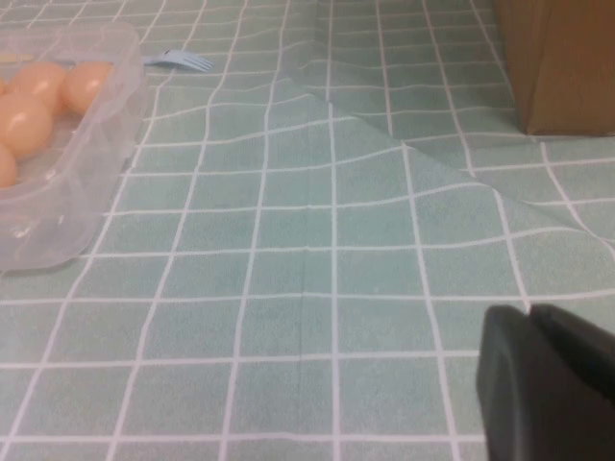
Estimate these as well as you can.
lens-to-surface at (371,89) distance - 0.478 metres.
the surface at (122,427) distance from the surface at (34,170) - 0.237 metres.
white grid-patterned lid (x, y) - Not in this picture.
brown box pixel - (562,58)
